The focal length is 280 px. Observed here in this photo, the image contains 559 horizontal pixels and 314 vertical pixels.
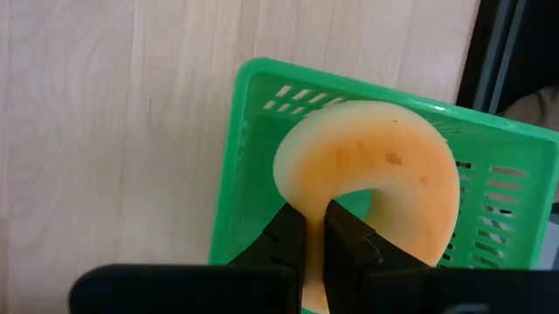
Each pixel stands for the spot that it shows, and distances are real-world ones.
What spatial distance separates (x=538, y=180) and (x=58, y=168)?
0.790ft

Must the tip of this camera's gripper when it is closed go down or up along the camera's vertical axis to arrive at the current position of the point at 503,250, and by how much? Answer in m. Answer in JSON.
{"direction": "down", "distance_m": 0.031}

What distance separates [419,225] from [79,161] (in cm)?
15.4

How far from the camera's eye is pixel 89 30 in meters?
0.127

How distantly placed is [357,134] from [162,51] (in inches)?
4.05

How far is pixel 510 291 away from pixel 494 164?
160 millimetres

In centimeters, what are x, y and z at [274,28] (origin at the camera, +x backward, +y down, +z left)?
(-14.7, -6.9, 0.4)

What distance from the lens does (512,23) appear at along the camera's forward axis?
0.181m

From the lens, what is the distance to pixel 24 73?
0.124 meters

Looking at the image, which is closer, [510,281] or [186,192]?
[510,281]

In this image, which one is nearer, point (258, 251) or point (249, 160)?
point (258, 251)

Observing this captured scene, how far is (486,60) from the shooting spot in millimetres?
183

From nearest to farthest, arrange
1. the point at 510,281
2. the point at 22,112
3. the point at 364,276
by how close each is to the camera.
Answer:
the point at 510,281 < the point at 364,276 < the point at 22,112

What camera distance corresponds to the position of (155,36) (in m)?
0.134

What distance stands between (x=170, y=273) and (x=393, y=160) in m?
0.081

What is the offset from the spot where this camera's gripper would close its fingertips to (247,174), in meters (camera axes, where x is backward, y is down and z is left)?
(-0.047, -0.011, 0.029)

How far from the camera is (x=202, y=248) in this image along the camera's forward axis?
0.529ft

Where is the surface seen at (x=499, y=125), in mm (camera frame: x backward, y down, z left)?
(-129, -16, -100)

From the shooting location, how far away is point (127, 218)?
0.147 meters

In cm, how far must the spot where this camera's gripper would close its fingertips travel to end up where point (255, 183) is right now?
5.6

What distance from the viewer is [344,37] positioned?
157 millimetres

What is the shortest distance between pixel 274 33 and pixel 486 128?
0.375 feet

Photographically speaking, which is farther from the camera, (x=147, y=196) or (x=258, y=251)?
(x=147, y=196)

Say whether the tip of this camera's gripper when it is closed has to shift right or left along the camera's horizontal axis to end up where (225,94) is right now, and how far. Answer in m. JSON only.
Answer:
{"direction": "left", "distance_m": 0.039}

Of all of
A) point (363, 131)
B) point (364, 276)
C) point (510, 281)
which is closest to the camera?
point (510, 281)

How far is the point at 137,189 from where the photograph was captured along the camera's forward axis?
145 mm

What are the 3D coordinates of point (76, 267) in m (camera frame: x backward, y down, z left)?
(-0.146, 0.056, 0.107)
